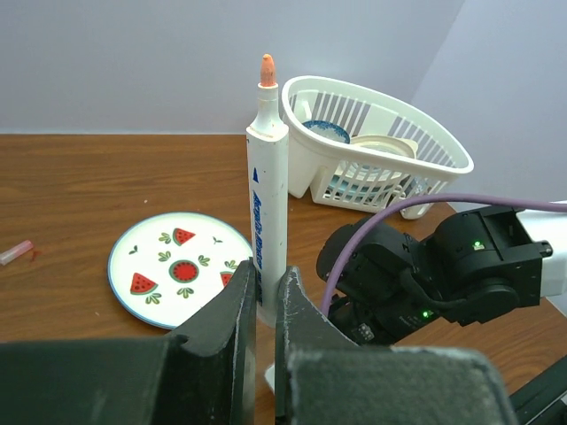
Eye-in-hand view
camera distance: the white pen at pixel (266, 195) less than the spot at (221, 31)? yes
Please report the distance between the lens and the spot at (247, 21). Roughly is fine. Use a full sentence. Looking through the camera, the spot at (247, 21) is about 66 cm away.
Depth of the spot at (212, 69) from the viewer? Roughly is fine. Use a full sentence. From where the picture was taken, the spot at (212, 69) is about 70 cm away.
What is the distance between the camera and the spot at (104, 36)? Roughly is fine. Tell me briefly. The spot at (104, 36) is at a depth of 58 cm.
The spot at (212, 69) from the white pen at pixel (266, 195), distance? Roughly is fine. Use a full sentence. The spot at (212, 69) and the white pen at pixel (266, 195) sit about 67 cm from each other.
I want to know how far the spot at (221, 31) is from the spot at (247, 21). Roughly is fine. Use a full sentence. Measured in 3D, the distance from the spot at (221, 31) to the spot at (247, 21) is 5 cm.
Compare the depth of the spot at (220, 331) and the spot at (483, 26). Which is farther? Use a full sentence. Of the spot at (220, 331) and the spot at (483, 26), the one farther from the camera is the spot at (483, 26).
